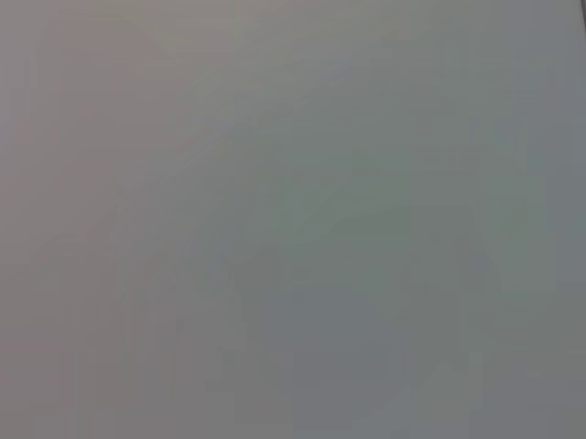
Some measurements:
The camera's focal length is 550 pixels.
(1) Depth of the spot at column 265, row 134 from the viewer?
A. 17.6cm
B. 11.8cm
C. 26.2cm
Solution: C
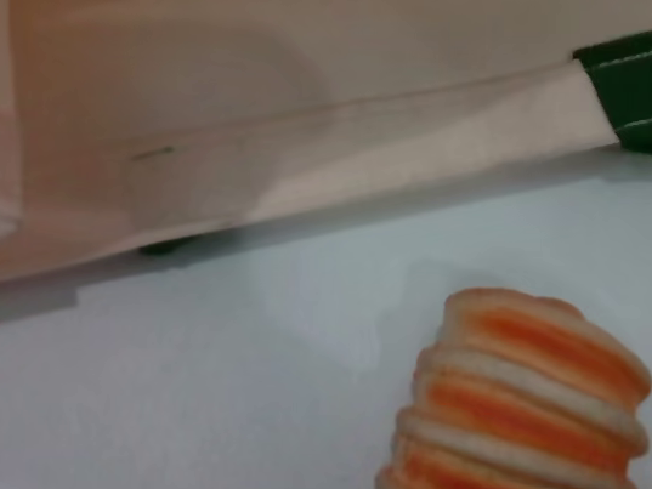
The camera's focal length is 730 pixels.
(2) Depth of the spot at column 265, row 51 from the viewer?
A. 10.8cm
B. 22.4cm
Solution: B
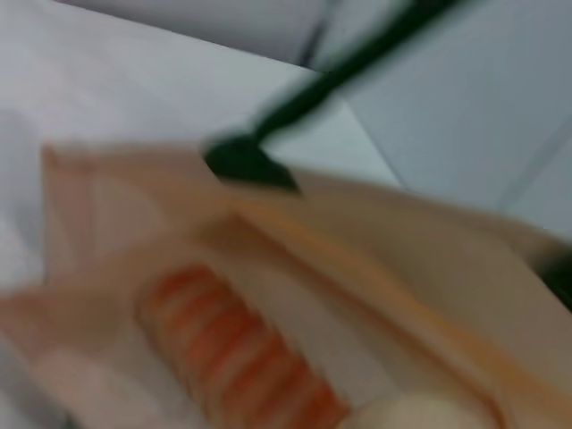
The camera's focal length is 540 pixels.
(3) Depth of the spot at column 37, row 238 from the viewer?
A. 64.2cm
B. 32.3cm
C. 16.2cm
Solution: B
